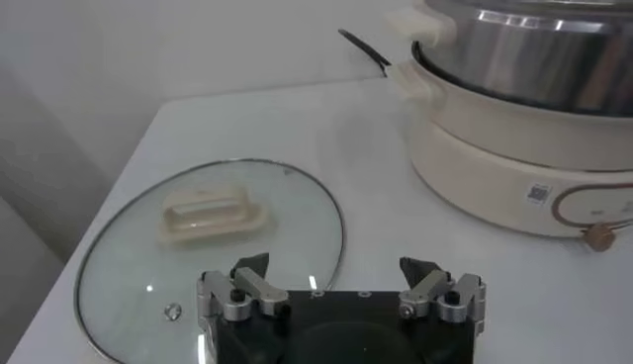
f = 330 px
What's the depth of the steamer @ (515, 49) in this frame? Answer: 252 mm
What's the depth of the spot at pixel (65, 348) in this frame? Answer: 280 mm
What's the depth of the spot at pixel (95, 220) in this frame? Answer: 398 mm
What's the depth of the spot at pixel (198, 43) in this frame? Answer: 585 mm
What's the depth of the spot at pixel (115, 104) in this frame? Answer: 634 mm
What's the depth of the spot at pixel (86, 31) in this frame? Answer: 550 mm
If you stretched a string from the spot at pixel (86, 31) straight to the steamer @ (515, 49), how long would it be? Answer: 645 mm
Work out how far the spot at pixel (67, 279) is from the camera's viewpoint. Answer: 335 mm
